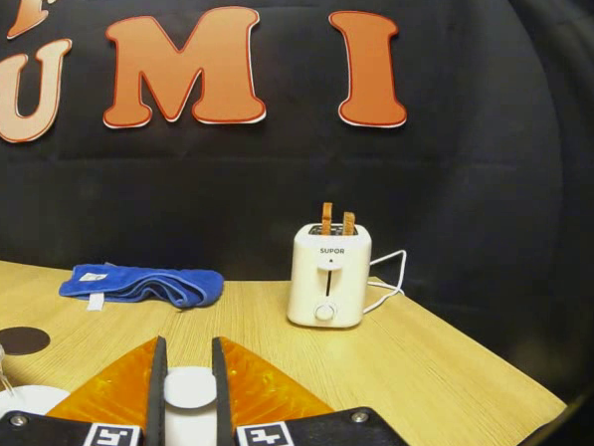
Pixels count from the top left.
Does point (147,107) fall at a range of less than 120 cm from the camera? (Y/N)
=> Y
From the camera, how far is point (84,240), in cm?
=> I'd estimate 61.7 cm.
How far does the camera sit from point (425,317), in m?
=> Approximately 0.479 m.
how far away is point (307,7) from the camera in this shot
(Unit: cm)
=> 53.9 cm or so.
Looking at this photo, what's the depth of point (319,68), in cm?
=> Around 56.7 cm.
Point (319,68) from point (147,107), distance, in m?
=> Around 0.372 m, point to point.
